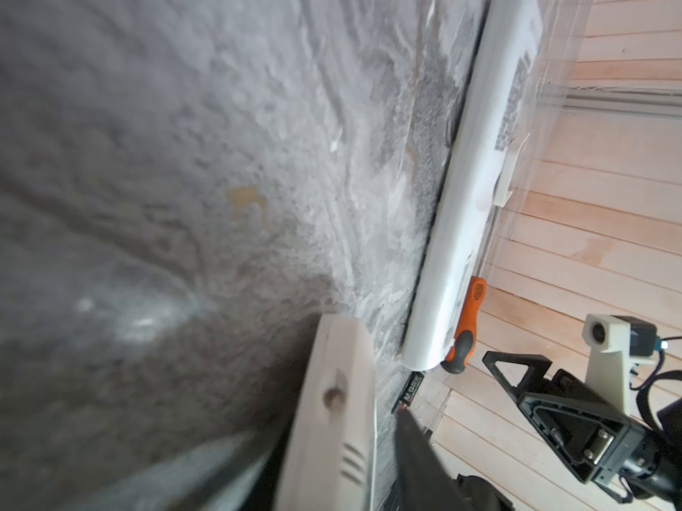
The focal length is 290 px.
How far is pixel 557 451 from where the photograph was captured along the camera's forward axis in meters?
0.256

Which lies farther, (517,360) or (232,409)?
(517,360)

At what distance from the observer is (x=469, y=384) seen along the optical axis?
2.423 ft

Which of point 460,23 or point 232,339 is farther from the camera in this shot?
point 460,23

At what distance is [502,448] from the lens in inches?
27.15

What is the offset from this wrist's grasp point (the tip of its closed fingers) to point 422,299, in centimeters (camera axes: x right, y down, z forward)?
(4.4, -3.0, 7.0)

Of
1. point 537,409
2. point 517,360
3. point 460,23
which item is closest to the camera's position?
point 460,23

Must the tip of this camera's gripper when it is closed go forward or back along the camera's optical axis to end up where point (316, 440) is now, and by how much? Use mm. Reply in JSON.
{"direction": "back", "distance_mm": 30}

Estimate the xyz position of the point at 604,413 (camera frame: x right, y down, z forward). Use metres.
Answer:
(0.233, 0.130, 0.241)

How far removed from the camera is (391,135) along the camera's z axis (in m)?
0.092

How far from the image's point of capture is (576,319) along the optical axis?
640 mm

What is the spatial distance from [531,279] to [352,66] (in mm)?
785

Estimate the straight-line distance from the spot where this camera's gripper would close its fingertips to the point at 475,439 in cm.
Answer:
81.9

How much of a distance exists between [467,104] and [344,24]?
8.8 centimetres

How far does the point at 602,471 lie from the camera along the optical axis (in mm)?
243

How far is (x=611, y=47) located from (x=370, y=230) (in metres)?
0.729

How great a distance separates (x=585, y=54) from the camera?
0.551 meters

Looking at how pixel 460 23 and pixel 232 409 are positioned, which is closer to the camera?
pixel 232 409

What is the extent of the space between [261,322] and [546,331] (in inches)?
31.54

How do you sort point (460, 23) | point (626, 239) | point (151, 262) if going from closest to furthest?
point (151, 262)
point (460, 23)
point (626, 239)

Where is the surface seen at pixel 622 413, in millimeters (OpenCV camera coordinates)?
(266, 139, 257)

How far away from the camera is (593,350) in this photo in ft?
0.953

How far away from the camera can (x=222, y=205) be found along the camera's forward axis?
5.3 cm

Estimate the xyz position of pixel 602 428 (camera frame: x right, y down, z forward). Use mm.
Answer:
(232, 143, 241)

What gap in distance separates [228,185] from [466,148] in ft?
0.380

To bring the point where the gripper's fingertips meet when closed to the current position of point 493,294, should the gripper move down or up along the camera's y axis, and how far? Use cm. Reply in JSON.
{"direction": "down", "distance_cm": 4.1}

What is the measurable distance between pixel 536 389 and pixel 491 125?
13.32 inches
